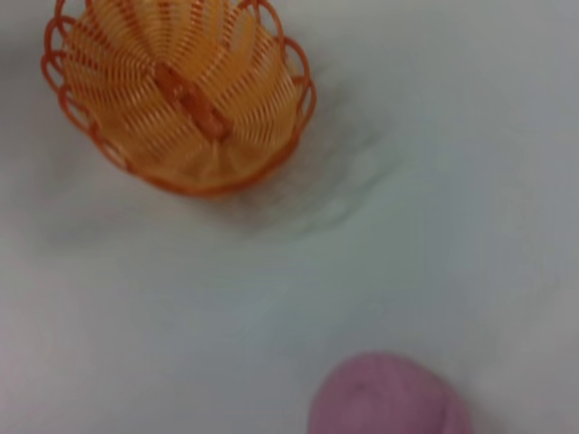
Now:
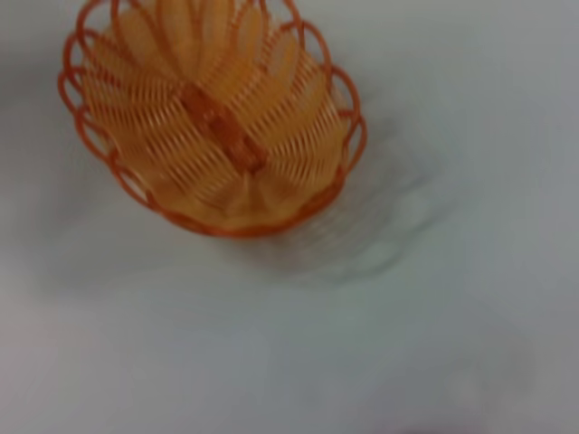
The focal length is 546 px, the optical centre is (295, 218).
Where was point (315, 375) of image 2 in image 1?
[281, 311]
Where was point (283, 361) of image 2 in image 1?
[254, 301]
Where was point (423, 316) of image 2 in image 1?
[374, 256]
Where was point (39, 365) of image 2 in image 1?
[39, 318]
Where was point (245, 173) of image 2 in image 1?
[214, 141]
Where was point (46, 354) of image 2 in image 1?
[45, 308]
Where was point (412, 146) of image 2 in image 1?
[363, 110]
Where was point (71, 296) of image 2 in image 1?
[64, 257]
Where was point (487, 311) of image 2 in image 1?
[428, 249]
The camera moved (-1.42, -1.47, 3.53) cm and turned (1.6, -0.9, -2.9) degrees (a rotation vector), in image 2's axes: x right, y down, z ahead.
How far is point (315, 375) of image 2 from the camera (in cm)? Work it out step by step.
Same point in image 1: (281, 311)
Lens distortion: small
With the camera's turn undone = (281, 311) rotated by (-1.6, 0.9, 2.9) degrees = (284, 326)
Shift in y = 326 - 375 = -49 px
Pixels from centre = 326 - 218 = 108 px
Depth = (focal length * move down - pixels from centre * move ahead) / shift = (546 * (-1.47) - 108 * 3.53) / (-49) = (-802.62 - 381.24) / (-49) = -1183.86 / (-49) = 24.2 cm
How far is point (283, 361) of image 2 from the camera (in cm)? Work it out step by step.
Same point in image 1: (254, 301)
Lens distortion: small
With the camera's turn undone = (254, 301) rotated by (-1.6, 0.9, 2.9) degrees = (258, 315)
Shift in y = 315 - 361 = -46 px
Pixels from centre = 315 - 218 = 97 px
Depth = (focal length * move down - pixels from centre * move ahead) / shift = (546 * (-1.47) - 97 * 3.53) / (-46) = (-802.62 - 342.41) / (-46) = -1145.03 / (-46) = 24.9 cm
